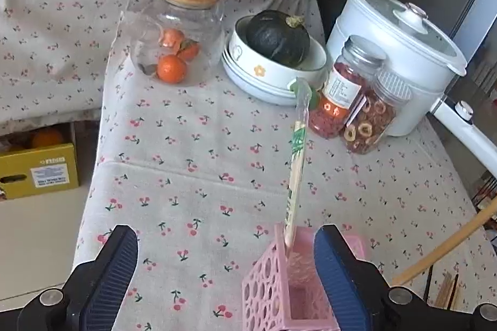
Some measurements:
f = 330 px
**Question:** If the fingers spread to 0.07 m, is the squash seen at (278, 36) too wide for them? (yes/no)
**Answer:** yes

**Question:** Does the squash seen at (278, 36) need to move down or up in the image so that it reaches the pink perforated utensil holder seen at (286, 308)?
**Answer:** down

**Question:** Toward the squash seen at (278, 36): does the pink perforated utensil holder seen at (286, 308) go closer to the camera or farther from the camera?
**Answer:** farther

